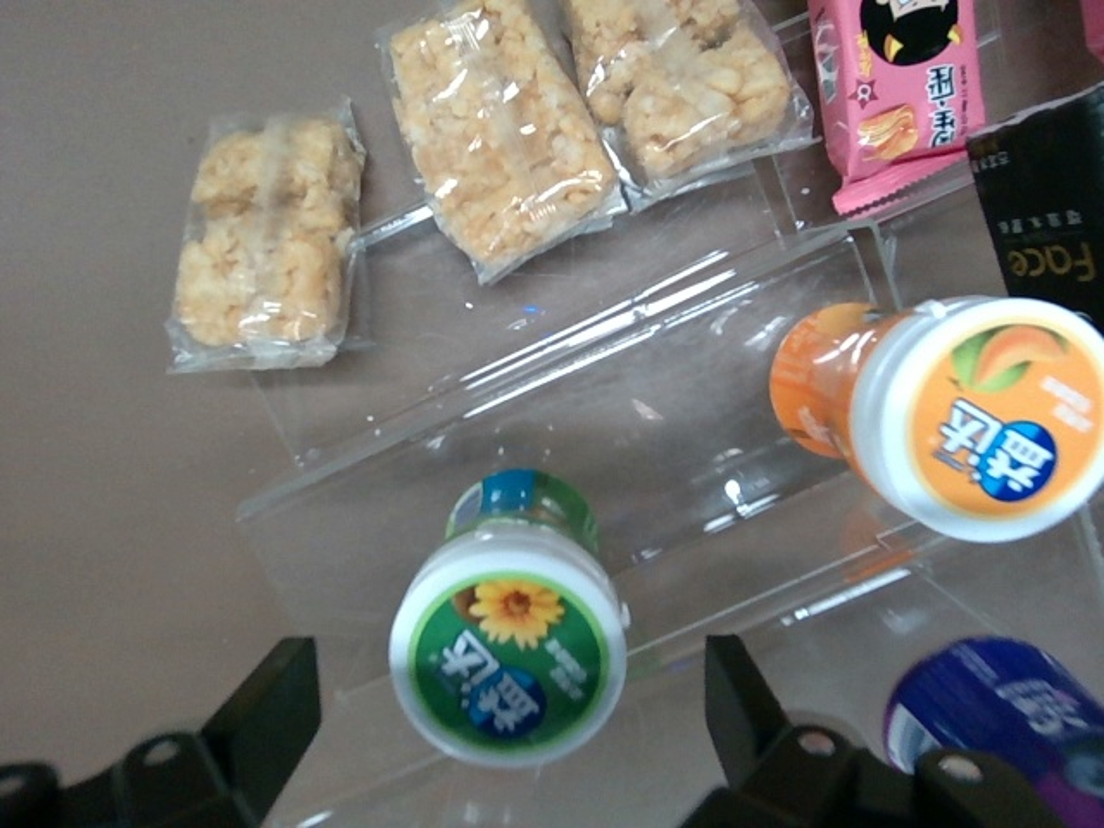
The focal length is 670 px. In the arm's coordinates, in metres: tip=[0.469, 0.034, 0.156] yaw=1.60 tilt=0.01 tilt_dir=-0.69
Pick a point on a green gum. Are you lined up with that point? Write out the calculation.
Green gum: at (508, 640)
Where the gripper would land: (517, 643)
Gap right in the picture: about -0.002 m
Gap up in the picture: about 0.003 m
Picture right, in the arm's axes = (cos(yaw), sin(yaw)) = (cos(1.60), sin(1.60)) = (-0.029, 1.000)
Picture up, in the arm's axes = (-sin(yaw), cos(yaw)) = (-1.000, -0.029)
Move = gap right * picture right + gap up * picture up = -0.002 * (-0.029, 1.000) + 0.003 * (-1.000, -0.029) = (-0.003, -0.002) m
Target = tip + move = (0.469, 0.034) + (-0.003, -0.002) = (0.466, 0.032) m
Distance to move = sqrt((-0.003)^2 + (-0.002)^2) = 0.004 m
Lined up (within 0.02 m)? 0.004 < 0.02, so yes
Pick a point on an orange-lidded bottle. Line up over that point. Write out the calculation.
Orange-lidded bottle: at (942, 414)
Where the gripper would land: (517, 643)
Gap right in the picture: about 0.094 m
Gap up in the picture: about 0.053 m
Picture right, in the arm's axes = (cos(yaw), sin(yaw)) = (cos(1.60), sin(1.60)) = (-0.029, 1.000)
Picture up, in the arm's axes = (-sin(yaw), cos(yaw)) = (-1.000, -0.029)
Move = gap right * picture right + gap up * picture up = 0.094 * (-0.029, 1.000) + 0.053 * (-1.000, -0.029) = (-0.056, 0.092) m
Target = tip + move = (0.469, 0.034) + (-0.056, 0.092) = (0.413, 0.126) m
Distance to move = sqrt((-0.056)^2 + 0.092^2) = 0.108 m
Lined up before moving (within 0.02 m)? 0.108 >= 0.02, so no
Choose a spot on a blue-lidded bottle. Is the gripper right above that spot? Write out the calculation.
Blue-lidded bottle: at (999, 713)
Where the gripper would land: (517, 643)
Gap right in the picture: about 0.108 m
Gap up in the picture: about -0.013 m
Picture right, in the arm's axes = (cos(yaw), sin(yaw)) = (cos(1.60), sin(1.60)) = (-0.029, 1.000)
Picture up, in the arm's axes = (-sin(yaw), cos(yaw)) = (-1.000, -0.029)
Move = gap right * picture right + gap up * picture up = 0.108 * (-0.029, 1.000) + (-0.013) * (-1.000, -0.029) = (0.010, 0.108) m
Target = tip + move = (0.469, 0.034) + (0.010, 0.108) = (0.479, 0.142) m
Distance to move = sqrt(0.010^2 + 0.108^2) = 0.108 m
Lined up (within 0.02 m)? 0.108 >= 0.02, so no
